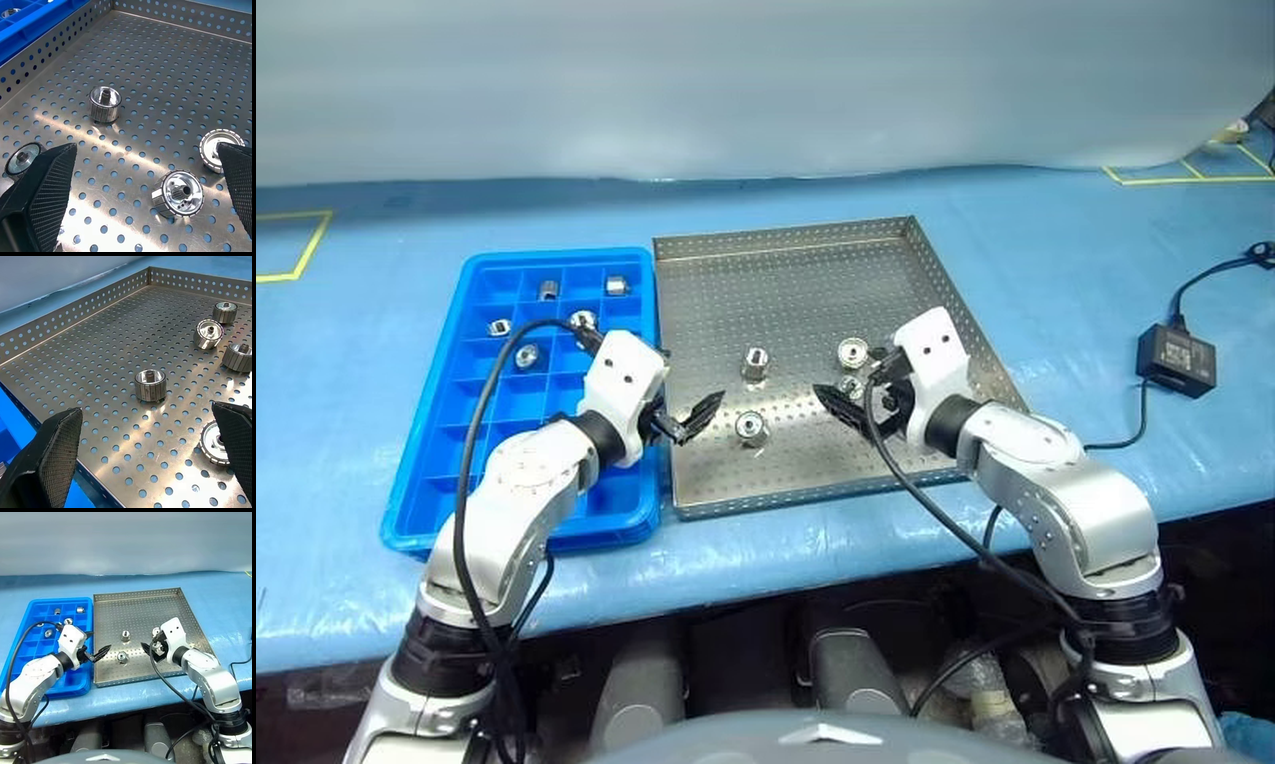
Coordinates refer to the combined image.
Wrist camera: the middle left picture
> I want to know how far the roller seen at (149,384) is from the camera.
22.5 centimeters
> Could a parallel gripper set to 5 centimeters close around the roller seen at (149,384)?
yes
